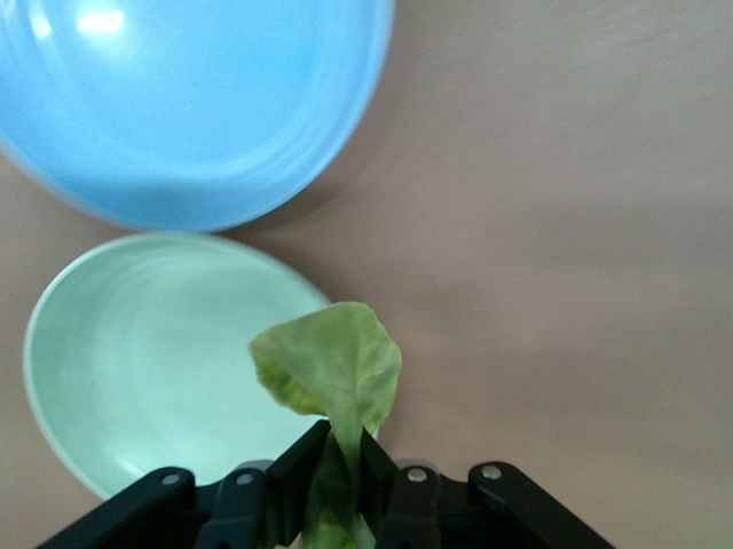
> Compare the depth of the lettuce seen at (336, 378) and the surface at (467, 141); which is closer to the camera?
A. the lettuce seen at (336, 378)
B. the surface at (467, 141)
A.
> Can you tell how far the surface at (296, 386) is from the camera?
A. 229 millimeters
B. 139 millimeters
B.
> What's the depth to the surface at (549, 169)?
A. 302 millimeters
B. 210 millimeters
B.
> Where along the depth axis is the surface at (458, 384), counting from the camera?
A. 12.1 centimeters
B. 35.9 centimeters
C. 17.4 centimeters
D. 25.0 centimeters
D.
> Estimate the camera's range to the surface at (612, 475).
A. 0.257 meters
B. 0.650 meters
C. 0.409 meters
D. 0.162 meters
A.
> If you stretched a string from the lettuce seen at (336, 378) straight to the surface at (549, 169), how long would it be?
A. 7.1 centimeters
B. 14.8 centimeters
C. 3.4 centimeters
B.
